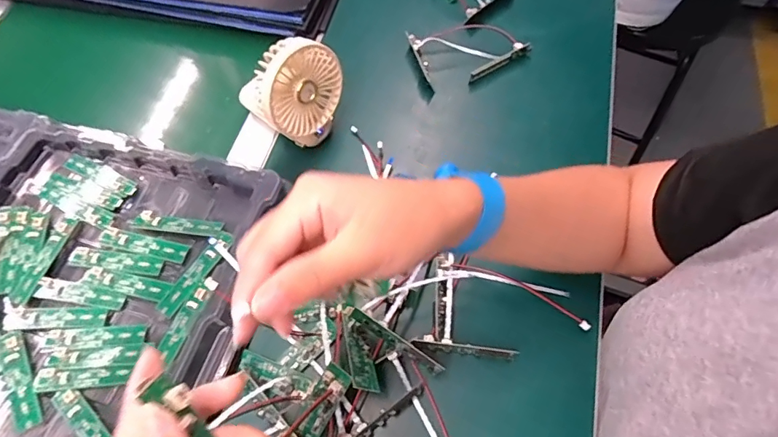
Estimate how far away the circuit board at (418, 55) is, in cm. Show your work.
Edges: (412, 33), (430, 87)
Physical size ~ 6.6 cm
Apparent size = sqrt((430 - 412)**2 + (87 - 33)**2) = 57 px
Focal length ~ 450 px
Distance = focal length * physical size / apparent size = 450 * 6.6 / 57 = 52.1 cm
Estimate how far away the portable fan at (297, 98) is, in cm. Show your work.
Edges: (327, 45), (273, 129)
Physical size ~ 9.5 cm
Apparent size = sqrt((327 - 273)**2 + (129 - 45)**2) = 100 px
Distance = focal length * physical size / apparent size = 450 * 9.5 / 100 = 42.8 cm
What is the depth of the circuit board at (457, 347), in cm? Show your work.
Edges: (411, 343), (517, 355)
Physical size ~ 8.8 cm
Apparent size = sqrt((517 - 411)**2 + (355 - 343)**2) = 107 px
Distance = focal length * physical size / apparent size = 450 * 8.8 / 107 = 37.0 cm
